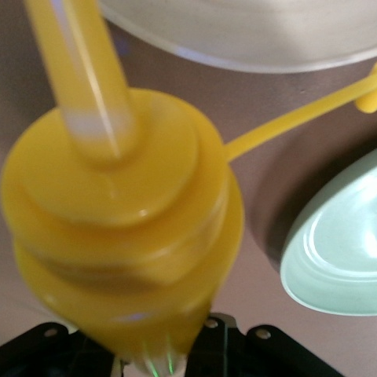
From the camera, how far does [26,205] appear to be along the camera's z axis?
0.383ft

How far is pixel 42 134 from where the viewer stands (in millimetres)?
115

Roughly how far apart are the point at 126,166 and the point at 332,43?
0.084m

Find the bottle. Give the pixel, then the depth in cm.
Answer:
[120,242], 12.5 cm

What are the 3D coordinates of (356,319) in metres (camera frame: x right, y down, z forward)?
(0.188, 0.146, 0.335)

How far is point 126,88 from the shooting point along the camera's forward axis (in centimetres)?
10.6

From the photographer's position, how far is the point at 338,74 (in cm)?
13.7

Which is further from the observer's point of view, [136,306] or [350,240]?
[350,240]

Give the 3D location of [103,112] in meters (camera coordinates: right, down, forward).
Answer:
(-0.027, -0.024, 0.094)

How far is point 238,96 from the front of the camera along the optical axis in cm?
14.2

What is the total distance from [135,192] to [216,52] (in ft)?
0.183

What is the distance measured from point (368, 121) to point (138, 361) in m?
0.163

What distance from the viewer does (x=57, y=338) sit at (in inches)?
4.22

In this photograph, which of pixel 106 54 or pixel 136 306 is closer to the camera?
pixel 106 54

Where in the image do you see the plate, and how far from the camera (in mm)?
[272,32], 106 mm

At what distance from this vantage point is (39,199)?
105 millimetres

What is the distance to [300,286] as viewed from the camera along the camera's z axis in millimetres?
230

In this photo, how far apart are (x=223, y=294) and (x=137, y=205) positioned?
7.82 inches

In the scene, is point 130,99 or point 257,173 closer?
point 130,99
